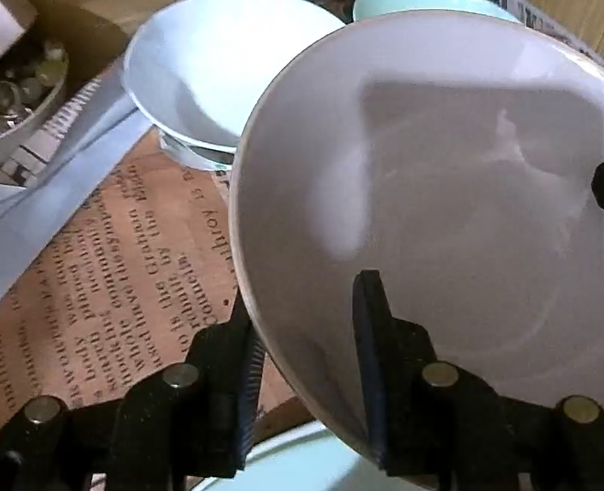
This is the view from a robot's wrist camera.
Point 579,20 sits deeper in the scene than point 14,79, by 0.09 m.
Point 76,336 sits deeper in the scene than point 505,260, by 0.05 m.
The z-distance from the camera to point 577,193 is 0.16 m.
Relative to the camera, point 381,88 sits at a depth of 0.15 m.
